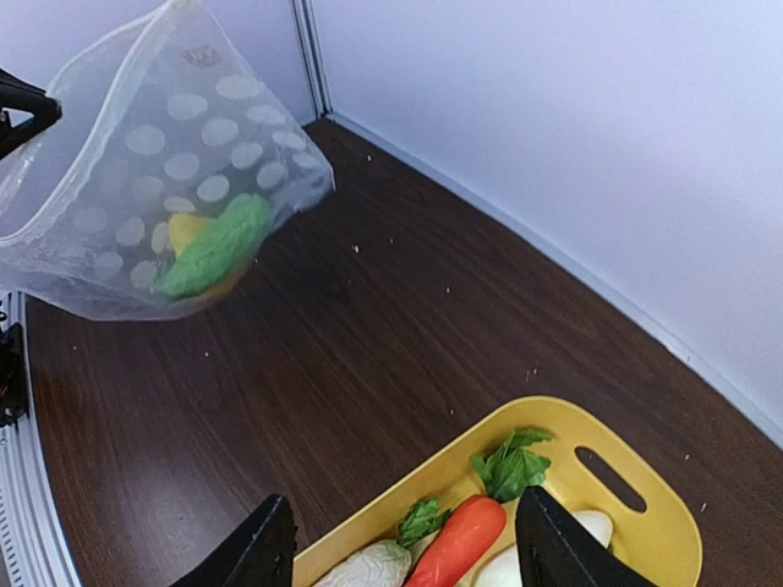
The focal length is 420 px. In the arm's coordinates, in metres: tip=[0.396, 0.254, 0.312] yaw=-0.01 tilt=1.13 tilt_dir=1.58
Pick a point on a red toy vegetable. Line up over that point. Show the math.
Red toy vegetable: at (474, 526)
Where the gripper would land: (419, 565)
Gap right in the image: about 0.045 m
Gap up in the image: about 0.029 m
Image right, in the arm's axes = (cos(yaw), sin(yaw)) = (cos(-0.01), sin(-0.01)) = (1.000, -0.010)
Image up, in the arm's axes = (-sin(yaw), cos(yaw)) = (0.010, 1.000)
Move = gap right * image right + gap up * image up = 0.045 * (1.000, -0.010) + 0.029 * (0.010, 1.000) = (0.045, 0.029) m
New position = tip + move = (0.396, 0.254) + (0.045, 0.029) = (0.441, 0.283) m
Length of the move = sqrt(0.045^2 + 0.029^2) = 0.054 m
Already lined up (within 0.02 m)? 0.054 >= 0.02, so no
